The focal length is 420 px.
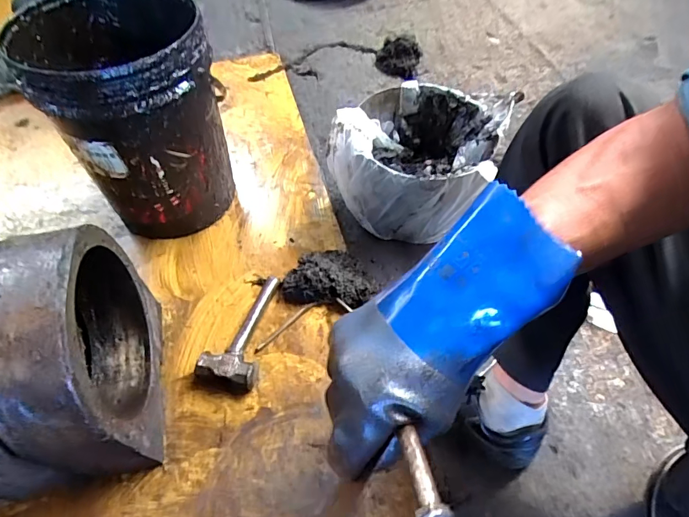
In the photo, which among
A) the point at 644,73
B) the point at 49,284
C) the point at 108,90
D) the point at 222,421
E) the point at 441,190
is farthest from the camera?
the point at 644,73

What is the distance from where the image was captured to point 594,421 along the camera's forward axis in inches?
26.89

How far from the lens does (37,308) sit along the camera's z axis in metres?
0.447

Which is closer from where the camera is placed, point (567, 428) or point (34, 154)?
point (567, 428)

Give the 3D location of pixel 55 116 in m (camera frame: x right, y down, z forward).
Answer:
(-0.441, -0.216, 0.647)

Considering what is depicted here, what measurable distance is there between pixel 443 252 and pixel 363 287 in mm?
528

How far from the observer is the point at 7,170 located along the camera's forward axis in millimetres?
1016

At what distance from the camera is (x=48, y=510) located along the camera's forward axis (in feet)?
1.953

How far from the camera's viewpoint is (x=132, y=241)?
89.1 cm

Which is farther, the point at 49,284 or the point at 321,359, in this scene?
the point at 321,359

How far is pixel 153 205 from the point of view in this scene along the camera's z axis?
0.814 metres

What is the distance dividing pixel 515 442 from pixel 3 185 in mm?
1193

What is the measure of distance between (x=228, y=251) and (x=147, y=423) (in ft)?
1.235

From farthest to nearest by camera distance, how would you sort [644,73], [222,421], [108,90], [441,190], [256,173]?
[644,73] > [256,173] > [441,190] > [222,421] > [108,90]

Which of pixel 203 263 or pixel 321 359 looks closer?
pixel 321 359

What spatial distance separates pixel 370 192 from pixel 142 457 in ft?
1.861

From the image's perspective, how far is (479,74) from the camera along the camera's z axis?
4.173 feet

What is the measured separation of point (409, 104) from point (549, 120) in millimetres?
544

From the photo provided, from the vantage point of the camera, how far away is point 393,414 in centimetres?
24.6

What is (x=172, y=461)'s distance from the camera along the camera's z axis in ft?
2.095

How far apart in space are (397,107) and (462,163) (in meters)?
0.204

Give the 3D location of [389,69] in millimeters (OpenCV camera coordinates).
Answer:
(132, -555, 1267)

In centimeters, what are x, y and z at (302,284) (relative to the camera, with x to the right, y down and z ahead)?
(-7.9, 4.9, 78.1)
